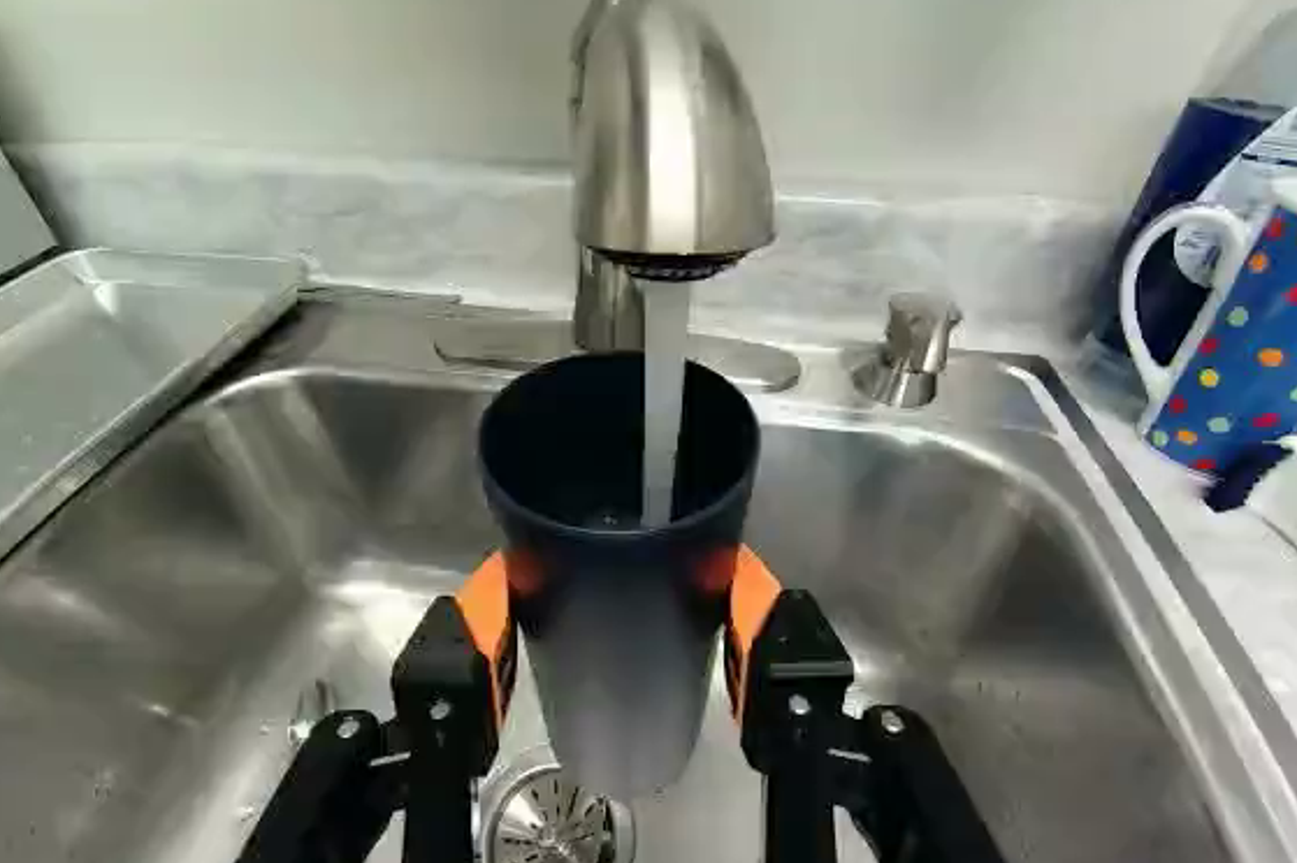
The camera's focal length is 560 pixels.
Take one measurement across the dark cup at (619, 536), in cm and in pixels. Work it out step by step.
Physical size ≈ 14.1 cm
Edge pixels: (619, 353), (619, 796)
Size in the image = 796 − 353 = 443 px
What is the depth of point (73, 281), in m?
0.459
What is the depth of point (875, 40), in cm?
34.0
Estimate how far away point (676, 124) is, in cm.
12.7
